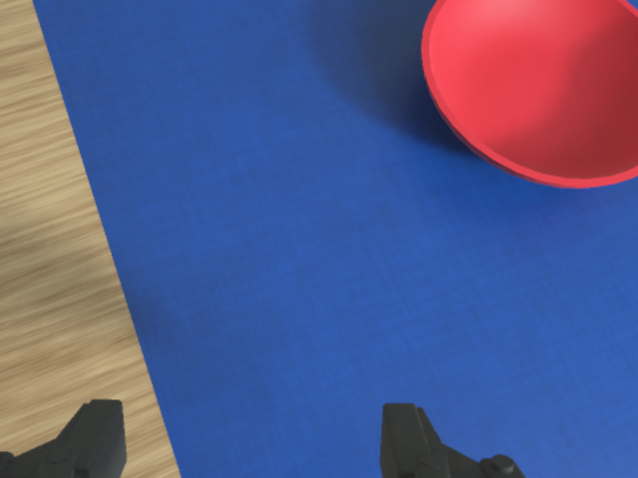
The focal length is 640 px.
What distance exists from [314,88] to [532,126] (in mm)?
89

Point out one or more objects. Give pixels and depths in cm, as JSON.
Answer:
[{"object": "bowl", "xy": [554, 86], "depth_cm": 26.9}]

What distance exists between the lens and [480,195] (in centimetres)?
24.8

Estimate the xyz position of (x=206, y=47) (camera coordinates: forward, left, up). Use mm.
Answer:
(258, 46, 78)

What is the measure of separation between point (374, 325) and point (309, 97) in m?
0.096

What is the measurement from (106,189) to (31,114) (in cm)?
4.3

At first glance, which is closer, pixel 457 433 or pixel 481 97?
pixel 457 433

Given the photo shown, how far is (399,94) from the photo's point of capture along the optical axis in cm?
26.2

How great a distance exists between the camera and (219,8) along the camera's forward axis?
0.266 metres

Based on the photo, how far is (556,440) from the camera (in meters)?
0.215

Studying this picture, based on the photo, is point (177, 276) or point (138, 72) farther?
point (138, 72)

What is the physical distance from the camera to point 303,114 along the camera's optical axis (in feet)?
0.825

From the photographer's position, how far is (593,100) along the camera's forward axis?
26.9cm

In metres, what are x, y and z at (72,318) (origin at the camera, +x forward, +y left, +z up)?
(0.208, 0.082, -0.026)

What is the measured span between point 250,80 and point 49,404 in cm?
14.2

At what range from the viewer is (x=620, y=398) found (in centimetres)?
22.4

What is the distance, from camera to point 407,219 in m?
0.240
